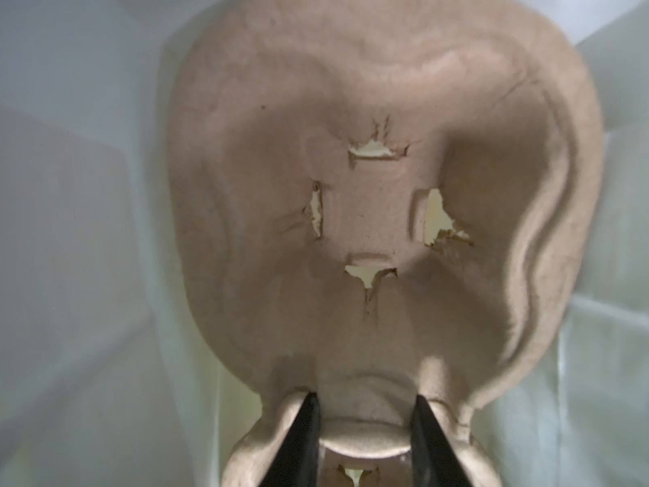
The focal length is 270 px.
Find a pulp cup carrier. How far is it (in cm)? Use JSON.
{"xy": [377, 211], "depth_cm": 9.9}
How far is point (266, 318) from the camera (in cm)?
8.7
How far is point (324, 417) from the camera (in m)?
0.09
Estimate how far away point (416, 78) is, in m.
0.06
